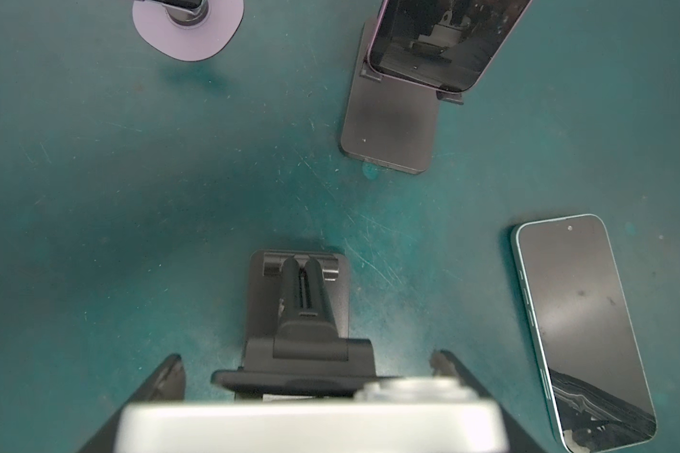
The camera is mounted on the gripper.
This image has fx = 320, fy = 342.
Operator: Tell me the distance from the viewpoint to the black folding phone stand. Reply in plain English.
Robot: It's about 155 mm away.
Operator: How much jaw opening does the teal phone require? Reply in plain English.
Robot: Around 75 mm across.
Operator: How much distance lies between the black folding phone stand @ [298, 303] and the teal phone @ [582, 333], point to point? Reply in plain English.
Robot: About 218 mm, straight-line.
